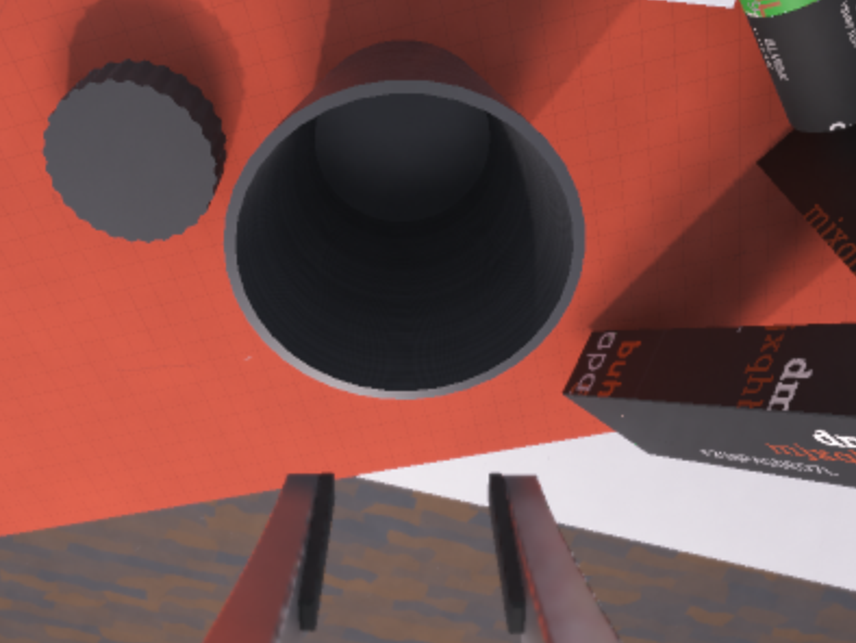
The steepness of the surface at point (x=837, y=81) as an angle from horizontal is 18°.
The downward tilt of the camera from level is 56°.
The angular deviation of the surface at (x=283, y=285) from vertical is 10°.
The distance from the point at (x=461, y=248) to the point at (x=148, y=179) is 102 mm.
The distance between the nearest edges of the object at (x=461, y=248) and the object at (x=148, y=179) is 23 mm.
